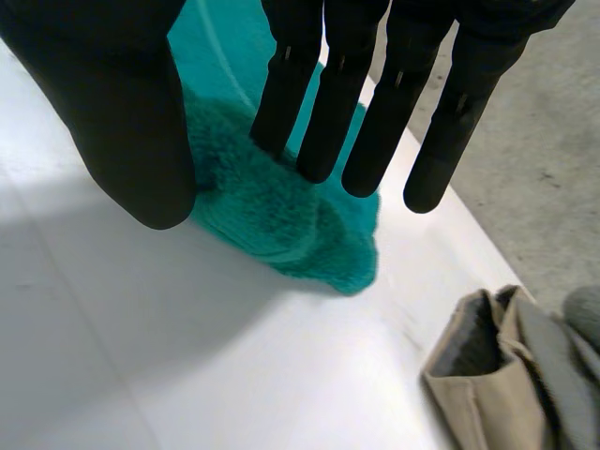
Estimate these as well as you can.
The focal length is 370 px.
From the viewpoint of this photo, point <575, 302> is 26 centimetres away.
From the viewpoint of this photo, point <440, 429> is 19 centimetres away.
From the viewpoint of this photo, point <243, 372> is 13 centimetres away.
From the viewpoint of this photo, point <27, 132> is 13 centimetres away.
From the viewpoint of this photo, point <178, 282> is 13 centimetres away.
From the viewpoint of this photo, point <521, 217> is 51 centimetres away.
